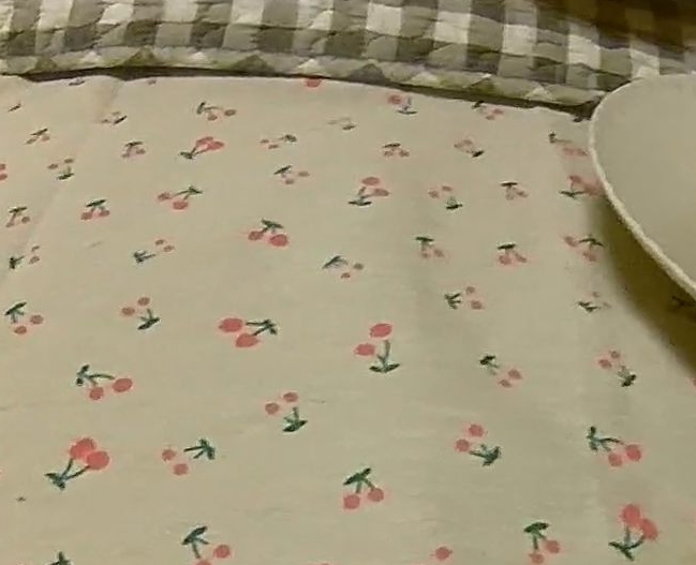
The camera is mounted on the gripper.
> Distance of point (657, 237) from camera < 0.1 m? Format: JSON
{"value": false}
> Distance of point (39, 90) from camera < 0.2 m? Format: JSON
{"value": false}
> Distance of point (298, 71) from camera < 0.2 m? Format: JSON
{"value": false}
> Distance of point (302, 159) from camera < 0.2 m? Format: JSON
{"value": false}
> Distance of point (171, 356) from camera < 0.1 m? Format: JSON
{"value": false}
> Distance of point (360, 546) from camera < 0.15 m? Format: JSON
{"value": false}
